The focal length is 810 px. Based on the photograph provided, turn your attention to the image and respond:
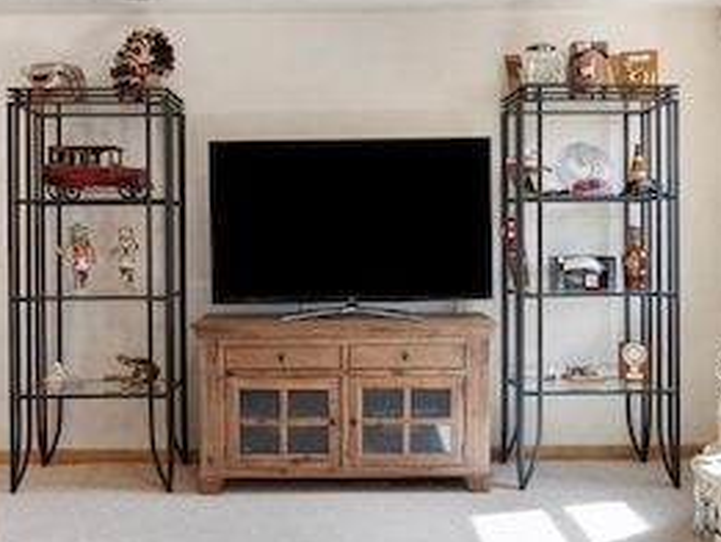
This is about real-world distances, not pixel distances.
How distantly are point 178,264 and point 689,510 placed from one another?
2.61 meters

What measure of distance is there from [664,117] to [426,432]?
6.45 feet

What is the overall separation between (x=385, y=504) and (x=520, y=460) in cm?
67

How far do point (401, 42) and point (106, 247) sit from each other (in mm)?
1845

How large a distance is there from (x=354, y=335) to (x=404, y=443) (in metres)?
0.54

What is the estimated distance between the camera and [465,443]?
369 centimetres

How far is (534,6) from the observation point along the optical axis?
13.4 feet

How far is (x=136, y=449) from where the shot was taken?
4202 millimetres

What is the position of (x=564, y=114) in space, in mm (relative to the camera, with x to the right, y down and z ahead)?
(1032, -796, 4136)

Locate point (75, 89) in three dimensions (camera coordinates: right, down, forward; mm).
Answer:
(-1347, -855, 3773)

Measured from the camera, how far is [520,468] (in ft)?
12.2

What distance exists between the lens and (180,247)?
13.6 ft

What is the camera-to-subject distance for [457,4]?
13.1 ft

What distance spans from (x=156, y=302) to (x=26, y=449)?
38.4 inches

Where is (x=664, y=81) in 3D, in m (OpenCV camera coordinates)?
(1.55, -0.97, 4.19)

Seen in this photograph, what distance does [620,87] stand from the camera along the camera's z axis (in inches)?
149

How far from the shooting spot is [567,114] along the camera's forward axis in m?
4.14

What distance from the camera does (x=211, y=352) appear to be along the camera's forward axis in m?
3.67
